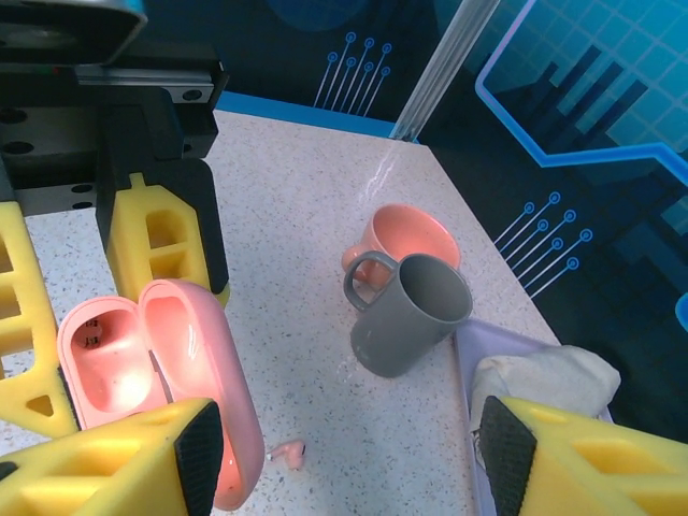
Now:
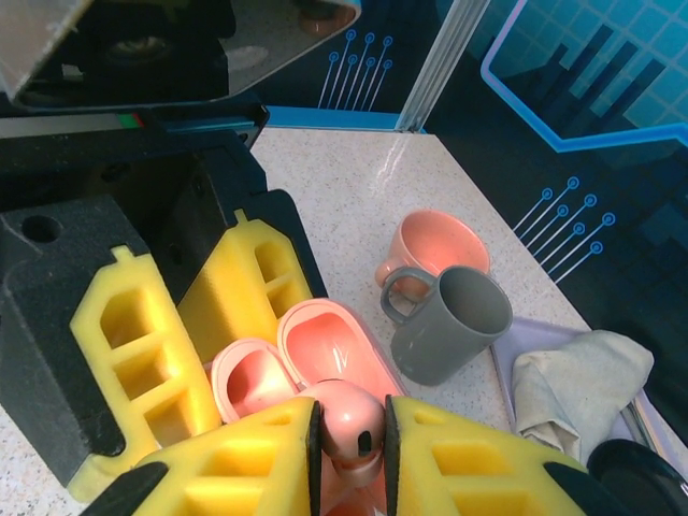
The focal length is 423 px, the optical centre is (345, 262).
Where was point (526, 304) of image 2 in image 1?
[498, 314]
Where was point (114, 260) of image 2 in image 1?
out of view
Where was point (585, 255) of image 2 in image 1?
[561, 270]
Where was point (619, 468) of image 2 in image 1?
hidden
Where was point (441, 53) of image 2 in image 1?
[439, 66]
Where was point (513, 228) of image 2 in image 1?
[494, 240]
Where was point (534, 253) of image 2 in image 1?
[513, 266]
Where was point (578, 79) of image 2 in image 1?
[566, 96]
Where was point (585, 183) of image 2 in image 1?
[566, 198]
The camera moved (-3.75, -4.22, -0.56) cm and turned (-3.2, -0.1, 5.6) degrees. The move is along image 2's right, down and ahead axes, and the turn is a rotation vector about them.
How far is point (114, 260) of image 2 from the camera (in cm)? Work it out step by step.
In image 1: out of view, so can't triangulate
Depth: about 8.2 cm
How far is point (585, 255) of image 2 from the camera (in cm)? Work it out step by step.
In image 1: (561, 270)
Lens distortion: small
Corrected for the turn = (561, 270) rotated by (3.2, 0.1, -5.6) degrees = (561, 225)
Parallax in y = 225 - 255 = -30 px
Pixels from centre = 225 - 262 = -37 px
Depth = (focal length * move down - pixels from centre * move ahead) / parallax = (423 * (-4.22) - (-37) * (-0.56)) / (-30) = (-1785.06 - 20.72) / (-30) = -1805.78 / (-30) = 60.2 cm
